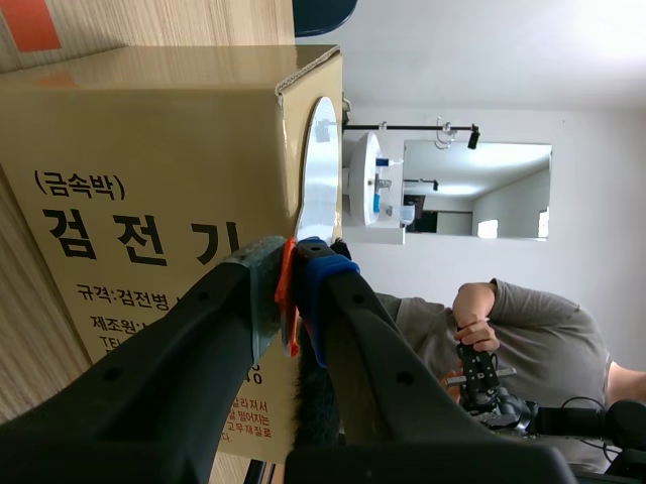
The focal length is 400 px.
Check which of pixel (169, 64) and pixel (447, 213) is farther from the camera. Tell me briefly.
=> Looks like pixel (447, 213).
Pixel (556, 214) is how far from the camera? A rough figure will do. Answer in a sentence.
=> It's roughly 2.3m from the lens.
Determine the distance from pixel (556, 214) to pixel (114, 421). A rough figure will do. Tell me briefly.
=> Approximately 2.6m.
What's the camera's distance to pixel (375, 89)? A rough figure will do. Tell me briefly.
=> Looks like 2.2m.
